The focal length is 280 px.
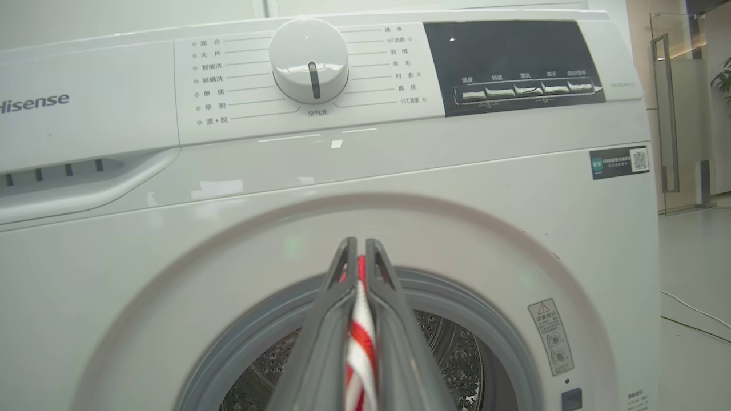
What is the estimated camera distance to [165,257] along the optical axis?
0.184m

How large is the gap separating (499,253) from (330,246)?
0.135 meters

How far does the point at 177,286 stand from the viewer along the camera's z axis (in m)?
0.189

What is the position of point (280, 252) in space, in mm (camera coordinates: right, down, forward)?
(-60, 37, 198)

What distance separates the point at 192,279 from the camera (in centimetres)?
19.1

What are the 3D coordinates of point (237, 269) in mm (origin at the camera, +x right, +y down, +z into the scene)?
(-89, 48, 195)

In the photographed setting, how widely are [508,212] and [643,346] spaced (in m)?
0.184

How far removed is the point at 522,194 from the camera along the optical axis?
213 millimetres

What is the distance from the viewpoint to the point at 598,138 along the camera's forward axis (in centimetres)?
22.2

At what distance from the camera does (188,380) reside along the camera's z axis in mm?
195

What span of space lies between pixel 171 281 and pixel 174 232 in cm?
3.5

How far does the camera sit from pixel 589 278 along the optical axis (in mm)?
225

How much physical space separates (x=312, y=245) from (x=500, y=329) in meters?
0.167

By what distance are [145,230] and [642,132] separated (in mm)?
389

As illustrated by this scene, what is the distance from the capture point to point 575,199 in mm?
218

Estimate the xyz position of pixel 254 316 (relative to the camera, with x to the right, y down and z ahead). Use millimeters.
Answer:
(-79, 83, 200)

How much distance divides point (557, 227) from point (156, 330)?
30.5 cm

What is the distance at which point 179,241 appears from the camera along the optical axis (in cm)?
18.3
